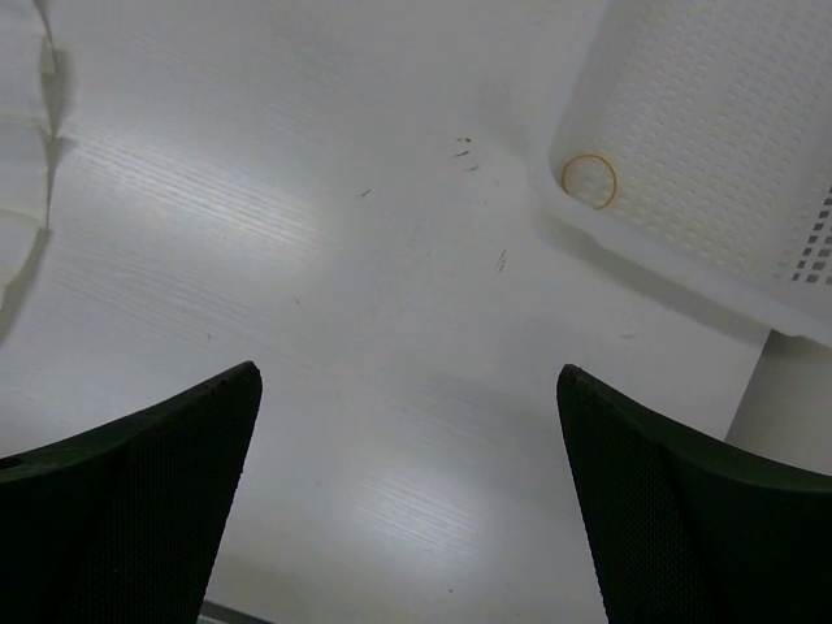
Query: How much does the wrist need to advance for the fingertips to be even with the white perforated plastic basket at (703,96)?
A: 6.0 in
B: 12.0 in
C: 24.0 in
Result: B
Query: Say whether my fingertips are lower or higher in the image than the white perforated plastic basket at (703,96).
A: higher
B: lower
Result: B
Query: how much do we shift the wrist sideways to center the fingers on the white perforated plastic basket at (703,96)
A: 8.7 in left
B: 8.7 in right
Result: B
